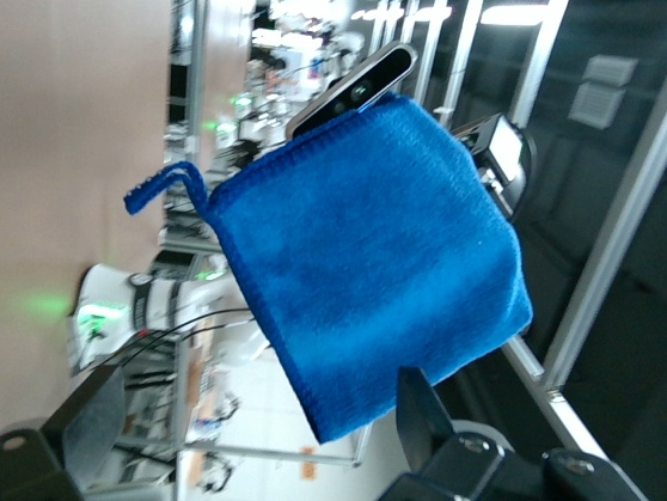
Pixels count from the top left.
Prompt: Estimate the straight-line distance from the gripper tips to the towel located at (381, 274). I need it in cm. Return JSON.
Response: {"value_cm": 6.5}

